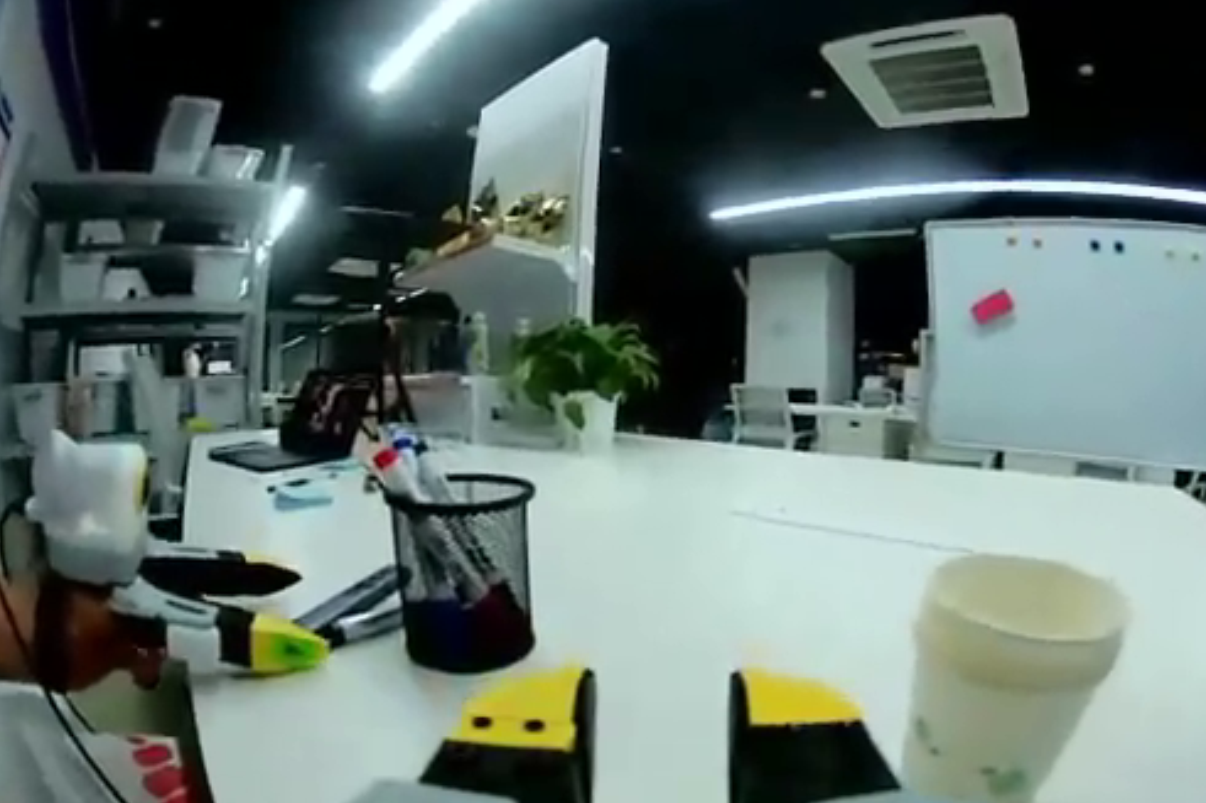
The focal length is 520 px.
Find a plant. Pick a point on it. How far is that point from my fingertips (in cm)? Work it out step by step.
Where the fingertips would meet: pixel (704, 633), depth ≈ 12.8 cm
Plant: pixel (571, 359), depth ≈ 110.7 cm
Ahead = object depth - fingertip depth = 110.7 - 12.8 = 97.9 cm
Right of the fingertips ≈ -20.6 cm
Down from the fingertips ≈ -19.1 cm
Total distance = √(ahead² + right² + down²) = √(97.9² + (-20.6)² + (-19.1)²) = 101.9 cm
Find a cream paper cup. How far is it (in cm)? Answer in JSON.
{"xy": [973, 703], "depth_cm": 11.0}
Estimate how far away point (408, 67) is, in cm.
201.0
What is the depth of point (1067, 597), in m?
0.129
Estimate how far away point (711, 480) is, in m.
0.860
